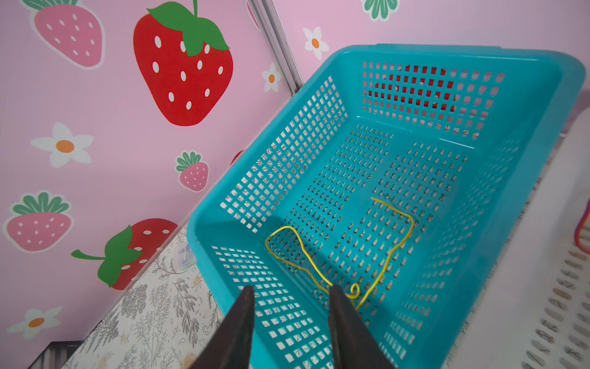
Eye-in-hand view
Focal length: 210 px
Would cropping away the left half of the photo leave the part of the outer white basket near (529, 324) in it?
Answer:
yes
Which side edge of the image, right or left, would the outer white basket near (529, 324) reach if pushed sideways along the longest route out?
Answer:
left
